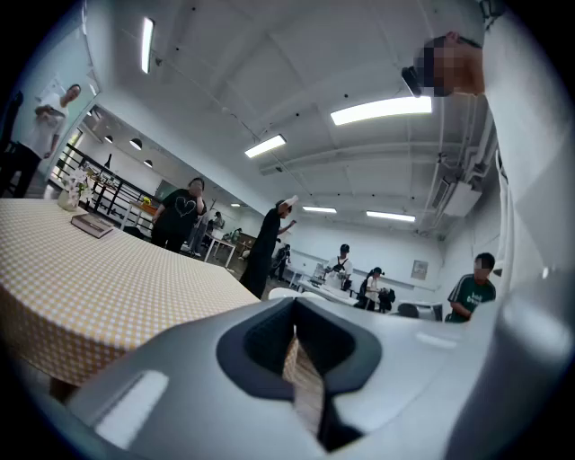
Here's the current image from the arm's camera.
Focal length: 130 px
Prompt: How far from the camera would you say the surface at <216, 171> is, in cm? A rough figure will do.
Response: 341

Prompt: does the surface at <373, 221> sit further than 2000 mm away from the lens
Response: Yes.

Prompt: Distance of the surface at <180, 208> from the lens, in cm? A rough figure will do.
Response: 151

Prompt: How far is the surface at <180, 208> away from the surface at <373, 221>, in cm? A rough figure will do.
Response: 507

